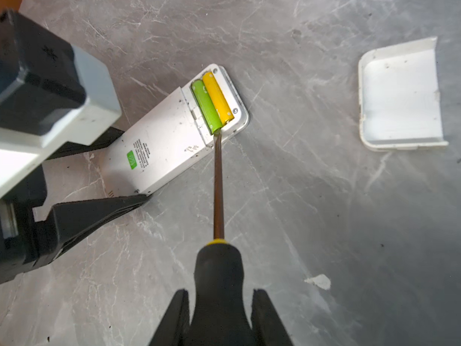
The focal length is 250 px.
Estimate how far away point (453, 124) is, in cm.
12.7
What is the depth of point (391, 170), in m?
0.135
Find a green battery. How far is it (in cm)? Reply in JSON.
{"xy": [207, 106], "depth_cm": 18.8}
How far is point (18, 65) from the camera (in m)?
0.081
